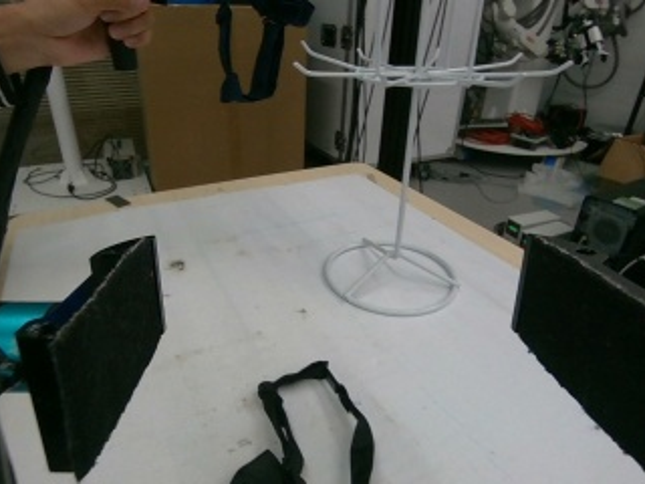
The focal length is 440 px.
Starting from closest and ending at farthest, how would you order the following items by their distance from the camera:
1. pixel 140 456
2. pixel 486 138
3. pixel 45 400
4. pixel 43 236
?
1. pixel 45 400
2. pixel 140 456
3. pixel 43 236
4. pixel 486 138

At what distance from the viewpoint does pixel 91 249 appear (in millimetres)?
493

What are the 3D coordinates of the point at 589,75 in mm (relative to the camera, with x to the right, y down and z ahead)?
(1757, -1100, 2998)

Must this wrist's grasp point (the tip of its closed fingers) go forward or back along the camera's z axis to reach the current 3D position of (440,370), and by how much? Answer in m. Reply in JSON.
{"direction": "forward", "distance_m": 0.238}

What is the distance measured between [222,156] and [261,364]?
1.87 m

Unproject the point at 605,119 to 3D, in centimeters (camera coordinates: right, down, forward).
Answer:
(185.1, -80.1, 298.5)

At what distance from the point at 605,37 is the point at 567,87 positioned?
0.52 metres

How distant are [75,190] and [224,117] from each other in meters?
0.87

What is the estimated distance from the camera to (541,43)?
252.2 cm

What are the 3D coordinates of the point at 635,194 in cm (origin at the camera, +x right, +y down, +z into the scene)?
(101.1, -15.4, 148.0)

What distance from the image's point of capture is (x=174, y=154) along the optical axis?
1.99 meters

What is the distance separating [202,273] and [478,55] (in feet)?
8.94

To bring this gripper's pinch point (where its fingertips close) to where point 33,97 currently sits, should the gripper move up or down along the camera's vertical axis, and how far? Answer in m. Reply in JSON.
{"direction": "up", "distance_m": 0.145}

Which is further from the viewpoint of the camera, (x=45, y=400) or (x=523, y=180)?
(x=523, y=180)

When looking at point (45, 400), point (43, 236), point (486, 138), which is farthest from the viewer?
point (486, 138)

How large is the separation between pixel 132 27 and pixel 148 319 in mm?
384

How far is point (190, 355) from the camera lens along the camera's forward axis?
1.147 feet

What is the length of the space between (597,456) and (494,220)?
203.3cm

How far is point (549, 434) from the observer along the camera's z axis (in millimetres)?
302

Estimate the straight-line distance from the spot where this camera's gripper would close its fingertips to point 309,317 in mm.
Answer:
295

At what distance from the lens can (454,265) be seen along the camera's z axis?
0.49 meters

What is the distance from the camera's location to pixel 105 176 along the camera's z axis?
7.549 feet

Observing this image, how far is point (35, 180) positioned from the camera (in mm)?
2249

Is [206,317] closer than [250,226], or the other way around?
[206,317]

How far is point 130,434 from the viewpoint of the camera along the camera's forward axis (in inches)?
11.09

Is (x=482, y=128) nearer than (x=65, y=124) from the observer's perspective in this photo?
No

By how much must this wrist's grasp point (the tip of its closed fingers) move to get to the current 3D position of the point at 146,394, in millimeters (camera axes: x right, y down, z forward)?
(-131, 103, 199)
